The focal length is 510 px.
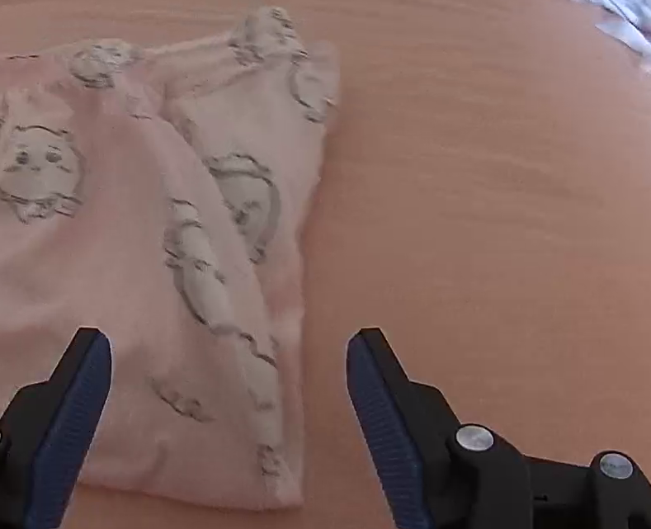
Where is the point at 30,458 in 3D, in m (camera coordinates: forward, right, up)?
(0.065, -0.043, -0.031)

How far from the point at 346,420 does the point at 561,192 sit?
0.130m

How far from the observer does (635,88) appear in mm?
243

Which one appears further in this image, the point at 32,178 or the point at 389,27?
the point at 389,27

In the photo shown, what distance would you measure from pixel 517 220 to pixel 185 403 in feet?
0.455

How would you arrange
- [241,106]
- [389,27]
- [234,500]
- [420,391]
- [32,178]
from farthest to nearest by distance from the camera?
1. [389,27]
2. [241,106]
3. [32,178]
4. [234,500]
5. [420,391]

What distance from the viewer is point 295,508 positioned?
0.137 m

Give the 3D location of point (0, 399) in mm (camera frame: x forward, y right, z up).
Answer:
(129, -96, -44)

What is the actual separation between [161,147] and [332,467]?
0.116m

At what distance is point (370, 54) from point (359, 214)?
0.322 ft

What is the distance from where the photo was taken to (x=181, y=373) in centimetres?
13.9

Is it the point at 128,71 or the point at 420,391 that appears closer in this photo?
the point at 420,391

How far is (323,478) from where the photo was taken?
142 millimetres

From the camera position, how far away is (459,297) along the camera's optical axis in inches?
6.85

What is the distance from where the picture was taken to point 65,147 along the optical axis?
16.1cm

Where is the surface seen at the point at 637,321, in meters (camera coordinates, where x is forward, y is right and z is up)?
(0.172, 0.123, -0.025)

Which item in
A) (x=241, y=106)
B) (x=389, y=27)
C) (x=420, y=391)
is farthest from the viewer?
(x=389, y=27)

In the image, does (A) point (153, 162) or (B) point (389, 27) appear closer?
(A) point (153, 162)

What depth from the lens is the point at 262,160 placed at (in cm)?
17.2

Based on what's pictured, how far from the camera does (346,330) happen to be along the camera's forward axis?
0.545ft

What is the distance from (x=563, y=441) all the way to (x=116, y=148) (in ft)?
0.598

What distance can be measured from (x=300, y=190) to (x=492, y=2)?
202 mm

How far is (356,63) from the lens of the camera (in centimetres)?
23.3
